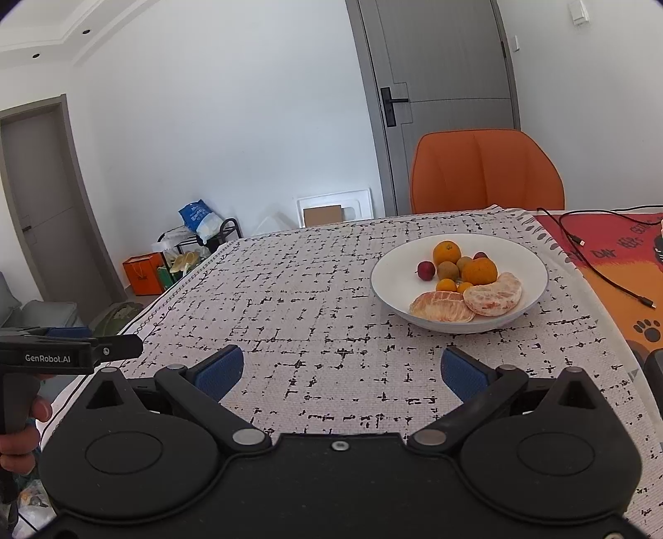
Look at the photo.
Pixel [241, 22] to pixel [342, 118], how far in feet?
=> 3 ft
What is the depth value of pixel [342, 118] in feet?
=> 5 ft
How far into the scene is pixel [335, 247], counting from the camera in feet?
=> 2 ft
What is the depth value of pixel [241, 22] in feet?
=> 5 ft
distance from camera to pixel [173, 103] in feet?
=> 6 ft
